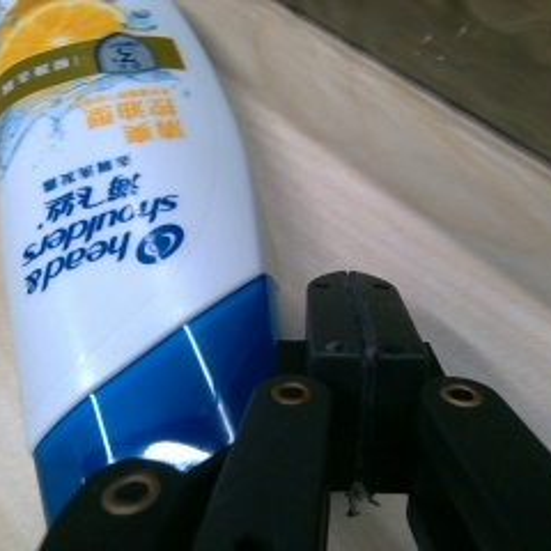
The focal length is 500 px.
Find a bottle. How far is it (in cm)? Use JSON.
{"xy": [141, 288], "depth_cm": 10.5}
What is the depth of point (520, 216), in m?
0.126
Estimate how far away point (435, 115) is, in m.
0.143
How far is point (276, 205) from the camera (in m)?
0.137
